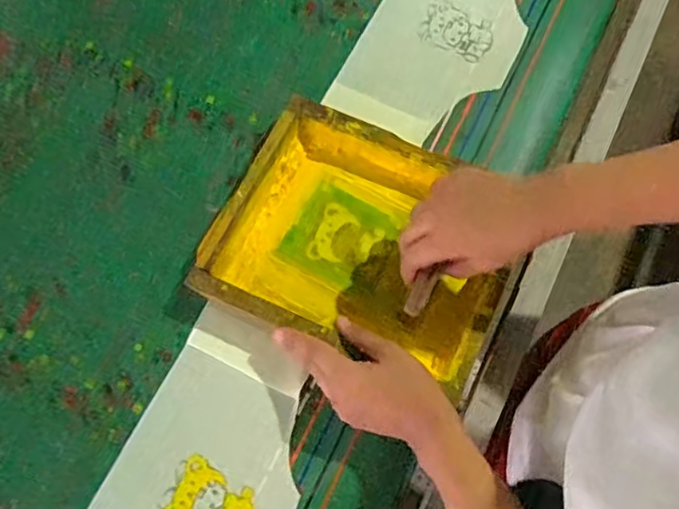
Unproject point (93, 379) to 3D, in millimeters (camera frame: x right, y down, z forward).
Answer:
(-258, 132, 646)

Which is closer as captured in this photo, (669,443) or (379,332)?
(669,443)

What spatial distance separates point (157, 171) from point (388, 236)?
0.898 feet

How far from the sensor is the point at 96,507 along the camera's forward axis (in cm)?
58.5

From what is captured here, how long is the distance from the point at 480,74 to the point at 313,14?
0.22m

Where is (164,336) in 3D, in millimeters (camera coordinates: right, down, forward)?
(-184, 86, 644)

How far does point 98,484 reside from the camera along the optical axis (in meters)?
0.61

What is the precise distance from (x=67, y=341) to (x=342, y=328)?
0.976 ft

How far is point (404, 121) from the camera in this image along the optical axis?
0.71 metres

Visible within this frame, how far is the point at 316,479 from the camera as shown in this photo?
59.4cm

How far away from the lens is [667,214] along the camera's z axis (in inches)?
18.04

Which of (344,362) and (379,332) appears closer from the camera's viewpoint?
(344,362)

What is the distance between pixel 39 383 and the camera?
64.9 cm

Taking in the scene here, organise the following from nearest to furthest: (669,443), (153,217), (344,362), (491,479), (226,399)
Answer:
(669,443), (491,479), (344,362), (226,399), (153,217)

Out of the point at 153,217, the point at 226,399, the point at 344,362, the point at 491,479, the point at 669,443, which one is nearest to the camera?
the point at 669,443

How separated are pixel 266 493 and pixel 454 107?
0.48 meters

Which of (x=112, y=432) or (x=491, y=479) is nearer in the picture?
(x=491, y=479)

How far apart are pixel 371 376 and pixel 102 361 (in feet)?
0.98

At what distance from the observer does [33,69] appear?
724 millimetres

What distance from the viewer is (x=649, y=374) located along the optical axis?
38.8 cm

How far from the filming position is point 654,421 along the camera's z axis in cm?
34.9

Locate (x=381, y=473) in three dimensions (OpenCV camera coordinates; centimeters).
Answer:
(4.3, 22.0, 60.2)

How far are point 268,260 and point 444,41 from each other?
346 mm
